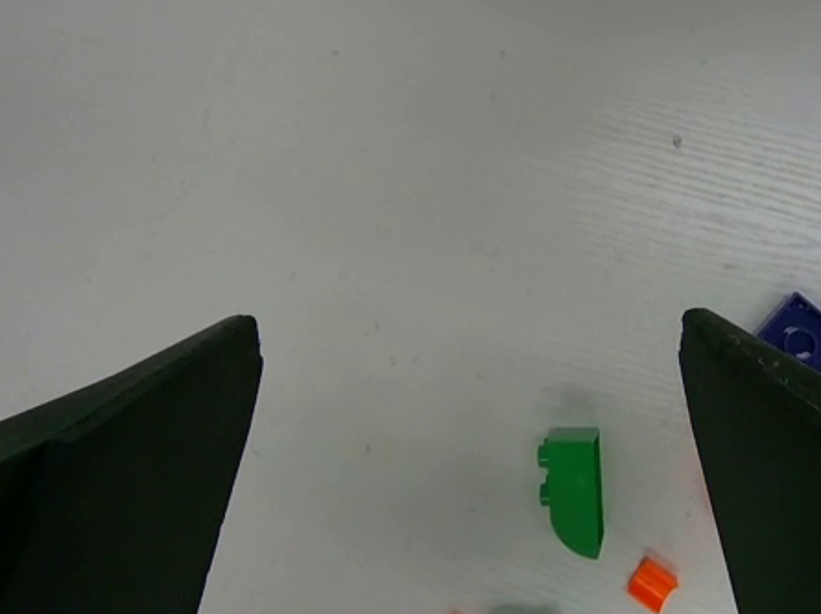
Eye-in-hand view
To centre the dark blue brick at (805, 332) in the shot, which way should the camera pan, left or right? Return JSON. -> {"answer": "right"}
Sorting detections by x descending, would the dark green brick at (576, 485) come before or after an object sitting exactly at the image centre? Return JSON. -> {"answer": "before"}
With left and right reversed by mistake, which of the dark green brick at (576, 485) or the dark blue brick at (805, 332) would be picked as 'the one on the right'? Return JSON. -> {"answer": "the dark green brick"}
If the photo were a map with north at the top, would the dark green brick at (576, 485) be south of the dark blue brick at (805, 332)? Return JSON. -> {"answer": "yes"}
